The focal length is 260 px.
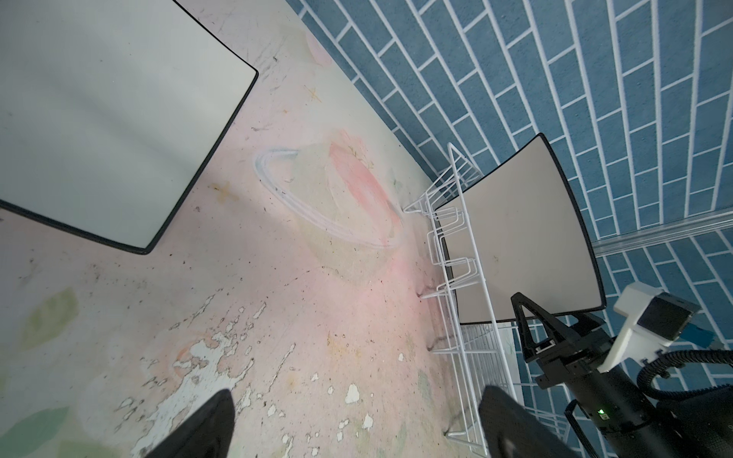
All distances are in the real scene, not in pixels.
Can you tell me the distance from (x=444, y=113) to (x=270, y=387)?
0.528 m

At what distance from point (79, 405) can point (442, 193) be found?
2.185 ft

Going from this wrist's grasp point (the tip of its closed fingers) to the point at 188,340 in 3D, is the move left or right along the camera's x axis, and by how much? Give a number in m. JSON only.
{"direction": "left", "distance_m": 0.122}

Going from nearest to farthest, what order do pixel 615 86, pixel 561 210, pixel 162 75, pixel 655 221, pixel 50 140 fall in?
pixel 50 140, pixel 162 75, pixel 561 210, pixel 615 86, pixel 655 221

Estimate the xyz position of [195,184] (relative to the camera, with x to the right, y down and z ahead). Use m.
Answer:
(-0.138, -0.053, 0.220)

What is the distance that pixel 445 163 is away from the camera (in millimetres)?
605

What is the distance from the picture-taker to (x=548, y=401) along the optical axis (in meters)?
0.690

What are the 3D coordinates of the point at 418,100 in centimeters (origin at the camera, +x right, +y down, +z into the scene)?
(12.0, -27.2, 50.1)

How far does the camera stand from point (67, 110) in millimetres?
173

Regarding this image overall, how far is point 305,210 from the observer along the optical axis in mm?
303

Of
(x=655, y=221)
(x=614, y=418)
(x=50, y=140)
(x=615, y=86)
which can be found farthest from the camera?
(x=655, y=221)

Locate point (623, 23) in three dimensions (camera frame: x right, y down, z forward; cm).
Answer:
(38.4, -30.5, 37.2)

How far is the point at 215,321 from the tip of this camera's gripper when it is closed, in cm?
15.7

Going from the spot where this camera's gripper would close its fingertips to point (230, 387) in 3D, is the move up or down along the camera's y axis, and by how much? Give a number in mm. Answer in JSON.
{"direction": "down", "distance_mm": 48}

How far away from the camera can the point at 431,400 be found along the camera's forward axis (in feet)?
1.266

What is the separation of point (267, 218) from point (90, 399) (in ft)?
0.562

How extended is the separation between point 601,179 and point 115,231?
0.833 metres

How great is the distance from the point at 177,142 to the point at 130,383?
17.4 centimetres

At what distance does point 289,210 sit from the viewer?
0.286 metres

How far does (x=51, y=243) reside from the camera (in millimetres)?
152

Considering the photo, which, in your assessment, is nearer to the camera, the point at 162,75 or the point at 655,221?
the point at 162,75

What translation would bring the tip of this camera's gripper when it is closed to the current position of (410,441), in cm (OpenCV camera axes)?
(7.1, 17.8, 23.5)

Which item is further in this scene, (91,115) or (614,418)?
(614,418)

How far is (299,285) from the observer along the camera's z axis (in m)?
0.269

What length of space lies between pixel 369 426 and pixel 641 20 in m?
0.629

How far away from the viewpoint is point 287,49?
356 mm
